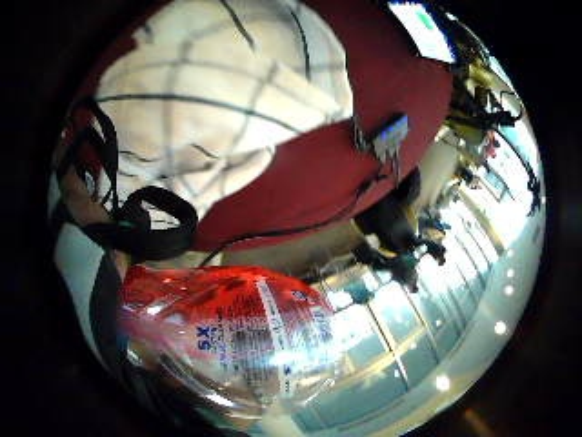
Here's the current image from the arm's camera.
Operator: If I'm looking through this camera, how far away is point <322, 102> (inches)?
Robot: Its depth is about 3 inches.
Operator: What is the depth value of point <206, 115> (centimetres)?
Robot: It's 7 centimetres away.
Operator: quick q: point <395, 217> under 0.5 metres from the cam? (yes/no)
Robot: no
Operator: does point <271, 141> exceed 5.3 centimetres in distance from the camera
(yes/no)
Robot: yes
